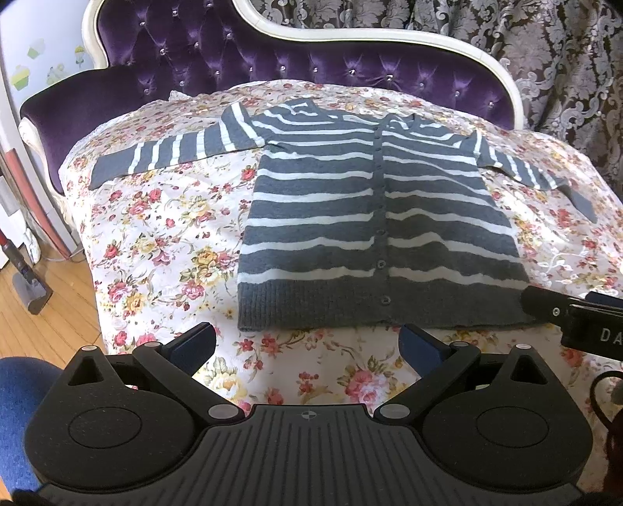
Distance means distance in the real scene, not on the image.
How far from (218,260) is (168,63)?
2.321ft

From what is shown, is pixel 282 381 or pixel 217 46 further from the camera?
pixel 217 46

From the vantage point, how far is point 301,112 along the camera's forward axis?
452mm

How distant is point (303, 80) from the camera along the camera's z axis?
66.0 cm

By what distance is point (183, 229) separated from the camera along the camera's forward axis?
31.3cm

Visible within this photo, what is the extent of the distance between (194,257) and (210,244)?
0.02 metres

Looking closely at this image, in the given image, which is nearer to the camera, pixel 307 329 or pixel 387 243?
pixel 307 329

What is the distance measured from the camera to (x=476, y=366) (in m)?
0.08

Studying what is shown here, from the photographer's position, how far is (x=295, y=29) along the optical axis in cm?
59.6

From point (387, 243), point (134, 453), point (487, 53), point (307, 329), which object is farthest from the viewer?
point (487, 53)

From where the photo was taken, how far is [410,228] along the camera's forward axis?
0.904 ft

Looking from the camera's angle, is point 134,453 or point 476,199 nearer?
point 134,453

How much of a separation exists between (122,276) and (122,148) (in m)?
0.32

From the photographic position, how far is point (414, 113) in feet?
1.63

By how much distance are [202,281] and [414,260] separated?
0.637ft

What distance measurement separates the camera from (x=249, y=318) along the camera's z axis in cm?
21.5

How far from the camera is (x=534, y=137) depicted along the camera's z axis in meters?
0.53

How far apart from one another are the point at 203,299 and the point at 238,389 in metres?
0.09

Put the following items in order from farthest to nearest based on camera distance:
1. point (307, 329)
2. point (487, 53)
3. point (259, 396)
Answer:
point (487, 53)
point (307, 329)
point (259, 396)

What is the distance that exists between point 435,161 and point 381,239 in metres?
0.20

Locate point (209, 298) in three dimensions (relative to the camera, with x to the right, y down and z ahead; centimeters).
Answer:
(-8.6, 3.4, 24.2)

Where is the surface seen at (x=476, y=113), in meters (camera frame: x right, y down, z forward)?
(0.435, -0.380, 0.588)

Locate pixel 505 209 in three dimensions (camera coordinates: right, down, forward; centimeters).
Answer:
(27.1, -6.9, 32.6)
